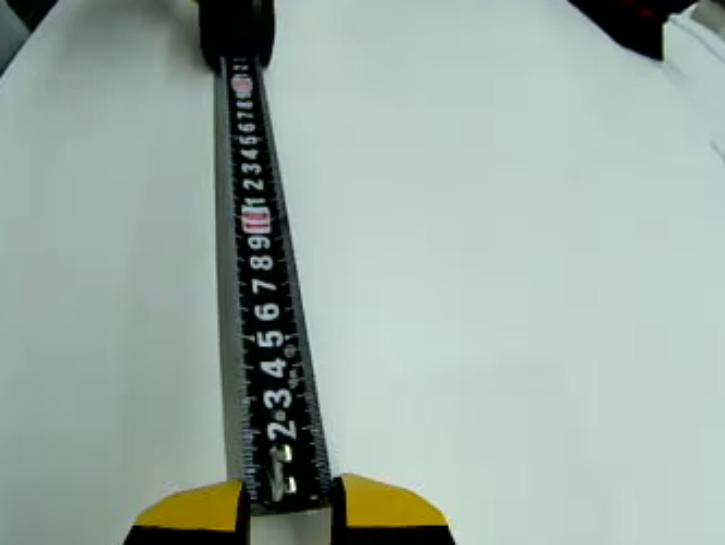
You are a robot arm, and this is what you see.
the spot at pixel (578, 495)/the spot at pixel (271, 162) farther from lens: The spot at pixel (271, 162).
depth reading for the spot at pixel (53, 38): 26.6 cm.
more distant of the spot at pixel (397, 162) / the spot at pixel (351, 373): The spot at pixel (397, 162).
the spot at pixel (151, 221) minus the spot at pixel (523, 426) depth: 2.3 cm.
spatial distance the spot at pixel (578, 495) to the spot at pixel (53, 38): 43.2 cm.
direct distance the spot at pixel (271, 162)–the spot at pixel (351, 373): 9.8 cm.
